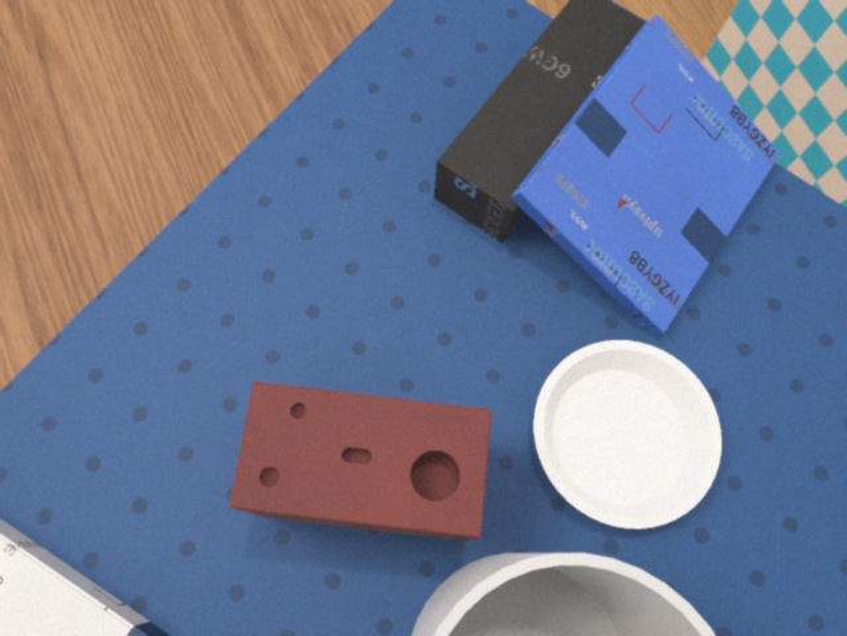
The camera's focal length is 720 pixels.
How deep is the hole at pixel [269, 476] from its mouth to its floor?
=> 0.4 cm.
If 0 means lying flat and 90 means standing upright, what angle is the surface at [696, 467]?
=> 64°.
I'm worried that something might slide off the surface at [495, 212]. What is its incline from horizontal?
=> 90°.
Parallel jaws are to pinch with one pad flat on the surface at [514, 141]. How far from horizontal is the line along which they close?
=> 90°.
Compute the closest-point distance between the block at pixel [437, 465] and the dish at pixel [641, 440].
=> 2.2 cm.
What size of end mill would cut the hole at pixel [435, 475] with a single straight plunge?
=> 1.6 cm.
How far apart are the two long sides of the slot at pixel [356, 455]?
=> 0.5 cm.
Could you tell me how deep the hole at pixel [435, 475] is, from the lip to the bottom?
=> 1.2 cm.
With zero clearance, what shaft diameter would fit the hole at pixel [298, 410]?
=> 0.5 cm.
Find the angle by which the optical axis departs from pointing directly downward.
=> 18°.
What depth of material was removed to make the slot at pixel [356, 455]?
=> 0.5 cm.
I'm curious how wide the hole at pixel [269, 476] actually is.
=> 0.6 cm.
